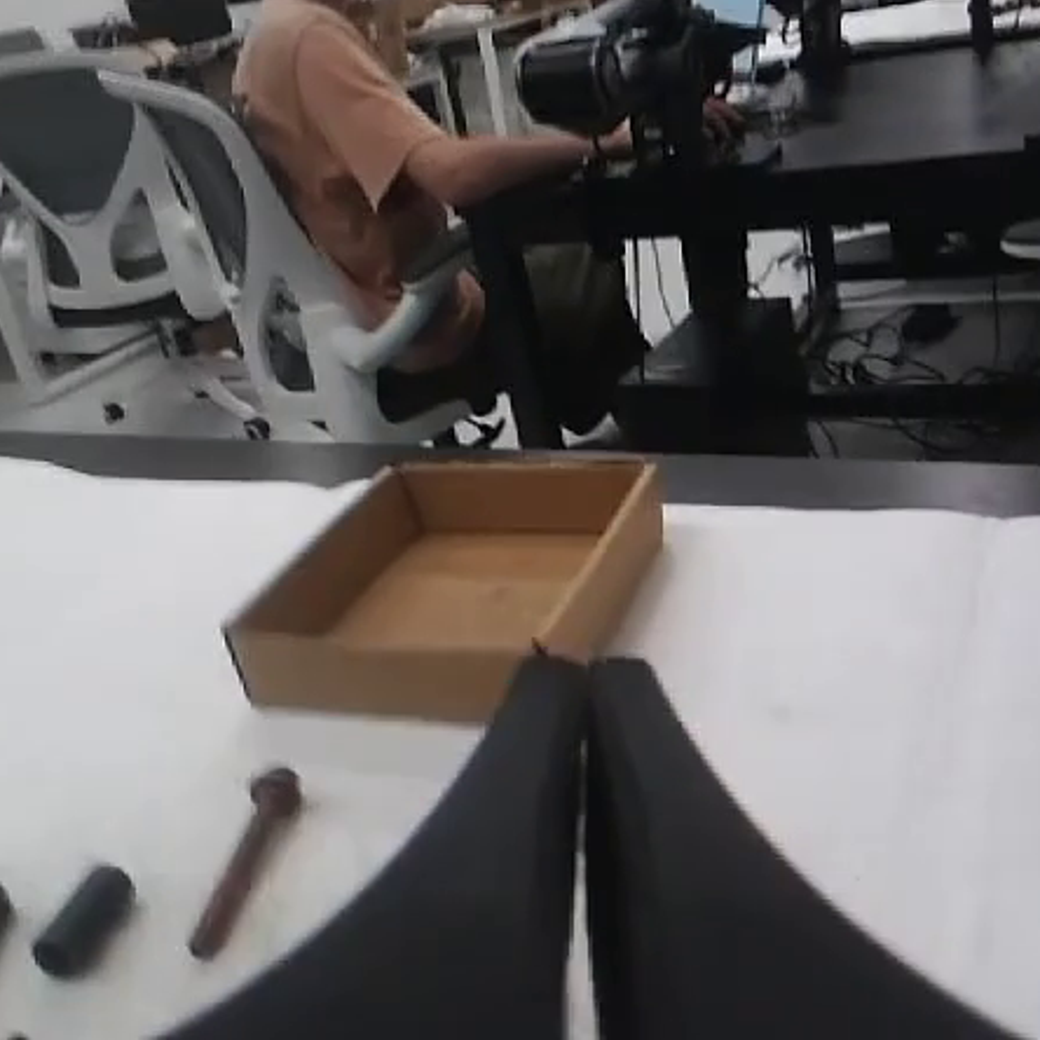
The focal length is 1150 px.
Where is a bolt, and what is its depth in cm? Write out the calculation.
Position in the image: (244, 858)
Endpoints: (211, 959), (287, 767)
Span in pixels = sqrt((287 - 211)^2 + (959 - 767)^2) = 206 px
Actual span ≈ 7.2 cm
Depth = focal length * actual span / span in pixels = 1150 * 7.2 / 206 = 40.2 cm
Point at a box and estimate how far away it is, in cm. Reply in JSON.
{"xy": [390, 680], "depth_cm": 47.3}
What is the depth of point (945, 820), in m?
0.376
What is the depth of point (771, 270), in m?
2.962
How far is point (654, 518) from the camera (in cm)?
55.2
